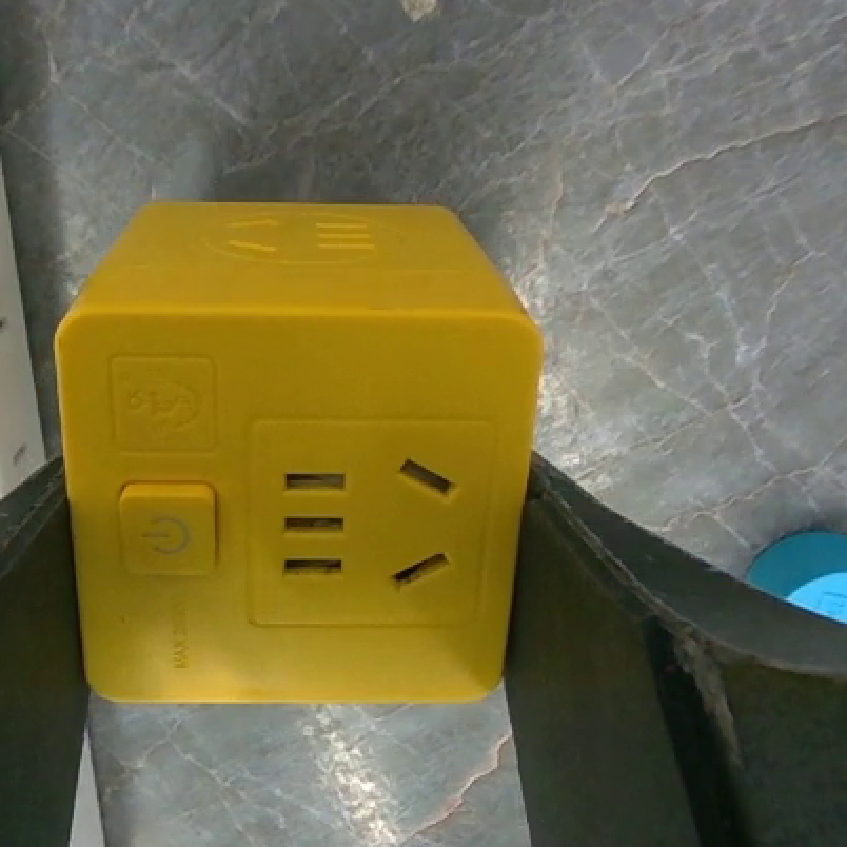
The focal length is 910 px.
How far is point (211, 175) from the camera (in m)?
0.186
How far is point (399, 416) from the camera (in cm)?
11.1
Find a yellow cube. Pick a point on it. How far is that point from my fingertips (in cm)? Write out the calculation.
Where the fingertips would meet: pixel (301, 455), depth ≈ 15.0 cm
Yellow cube: pixel (300, 350), depth ≈ 10.8 cm
Forward = object depth - fingertip depth = 10.8 - 15.0 = -4.2 cm
Right of the fingertips ≈ 0.0 cm
Down from the fingertips ≈ -1.7 cm
Distance = sqrt(forward^2 + right^2 + down^2) = sqrt((-4.2)^2 + 0.0^2 + (-1.7)^2) = 4.5 cm
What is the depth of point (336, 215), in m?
0.158
